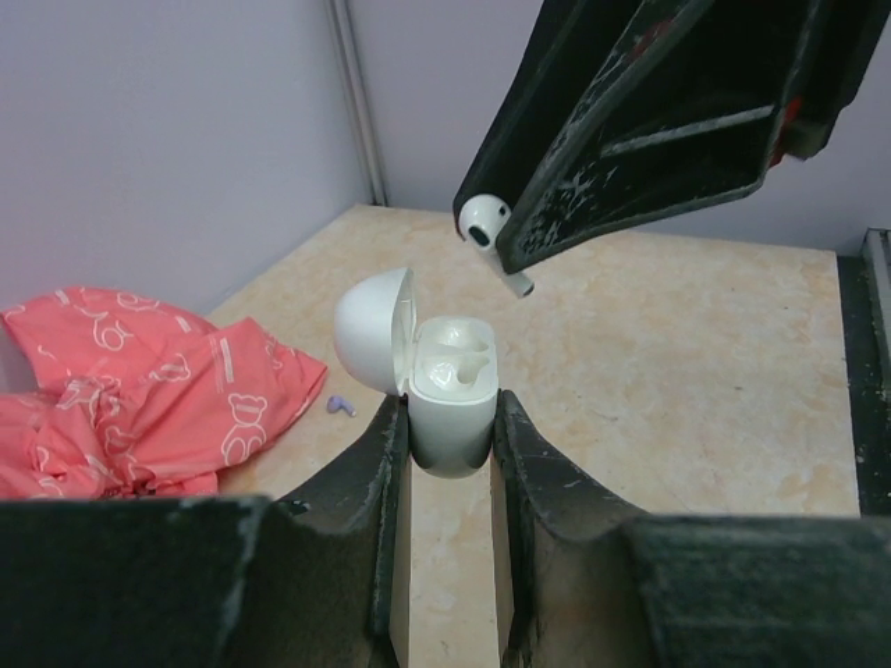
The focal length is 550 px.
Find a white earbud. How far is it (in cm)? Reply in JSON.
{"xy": [483, 215], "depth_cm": 13.8}
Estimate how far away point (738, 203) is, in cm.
71.0
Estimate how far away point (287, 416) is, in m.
0.500
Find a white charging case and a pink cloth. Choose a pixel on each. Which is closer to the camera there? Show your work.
White charging case: at (440, 362), depth ≈ 12.3 cm
Pink cloth: at (156, 400), depth ≈ 44.9 cm
Compare the depths: 12.3 < 44.9
Closer: white charging case
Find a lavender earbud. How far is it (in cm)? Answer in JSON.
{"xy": [336, 404], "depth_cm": 52.3}
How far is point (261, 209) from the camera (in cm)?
76.4
